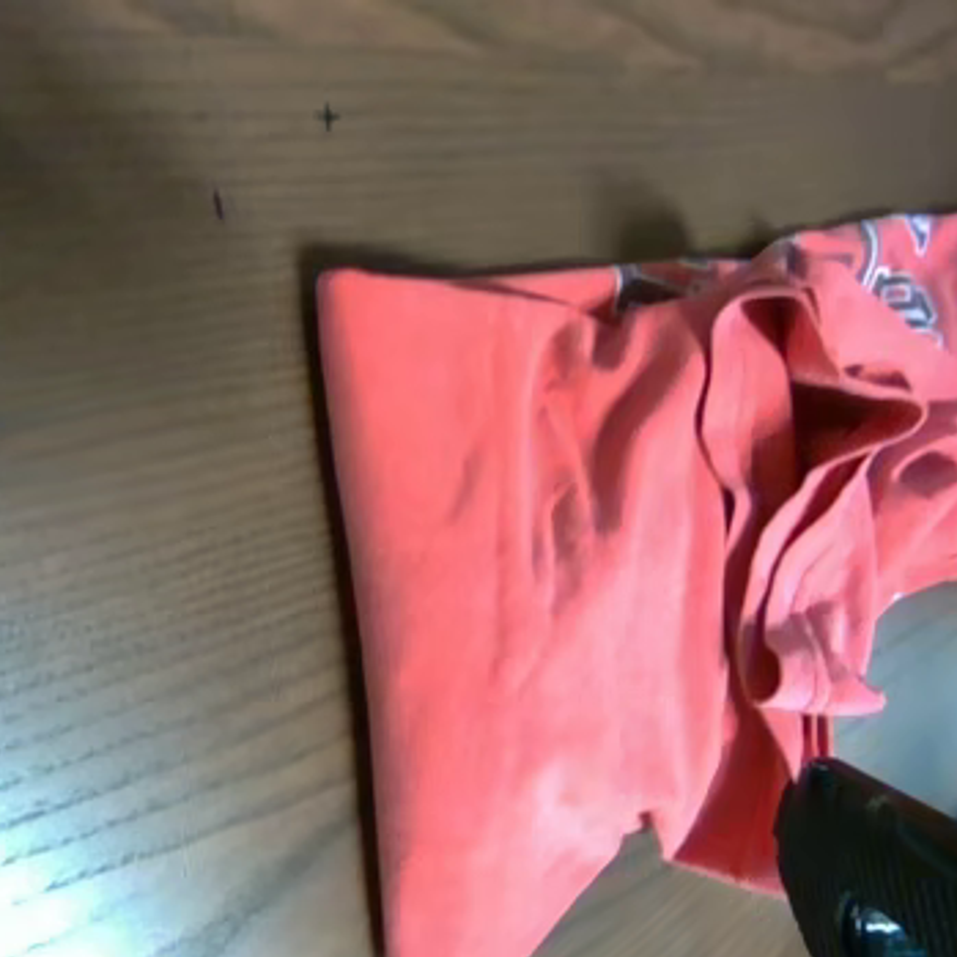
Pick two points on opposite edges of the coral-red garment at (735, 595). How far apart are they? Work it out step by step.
Actual size ≈ 19.9 cm
Opposite edges: (703, 263), (764, 886)
Size in pixels = √((764 - 703)² + (886 - 263)²) = 626 px
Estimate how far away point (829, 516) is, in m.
0.26
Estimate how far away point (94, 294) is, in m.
0.18
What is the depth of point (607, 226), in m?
0.28
